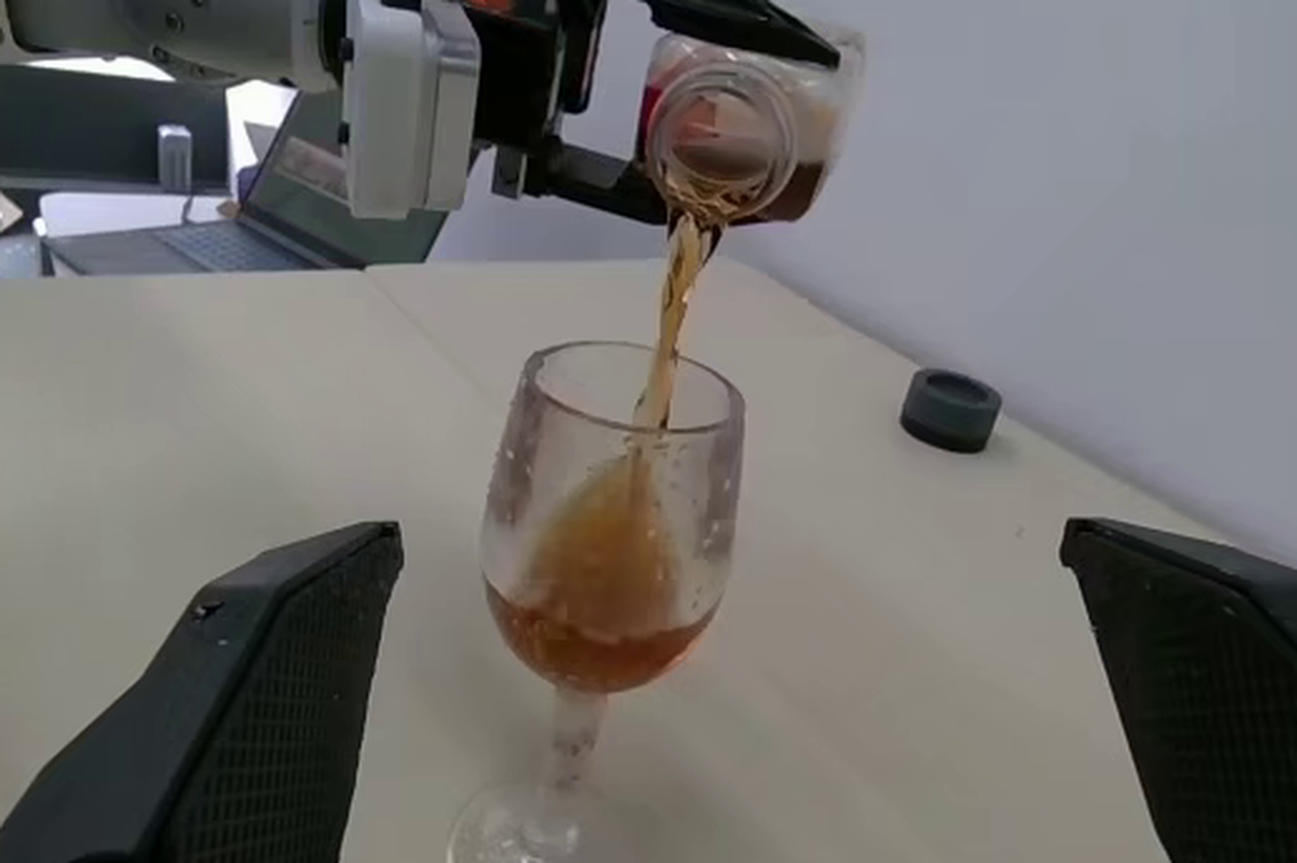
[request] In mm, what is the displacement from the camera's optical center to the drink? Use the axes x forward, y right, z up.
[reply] (279, 12, 39)
